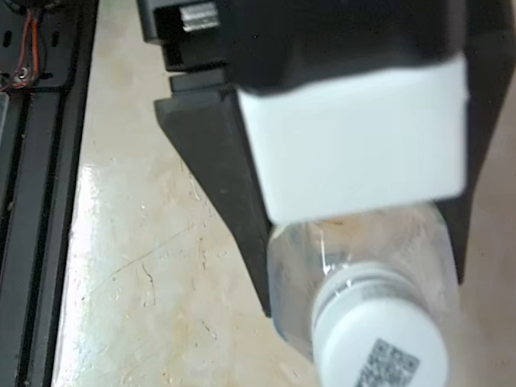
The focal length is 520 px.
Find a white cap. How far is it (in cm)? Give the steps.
Position in the image: (382, 360)
Edges: (316, 367), (438, 328)
Apparent size = sqrt((438 - 316)^2 + (367 - 328)^2) = 128 px
Physical size: about 2.8 cm
Depth = focal length * physical size / apparent size = 520 * 2.8 / 128 = 11.4 cm
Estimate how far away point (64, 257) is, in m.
0.394
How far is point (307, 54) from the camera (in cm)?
6.4
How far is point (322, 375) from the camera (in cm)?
11.5
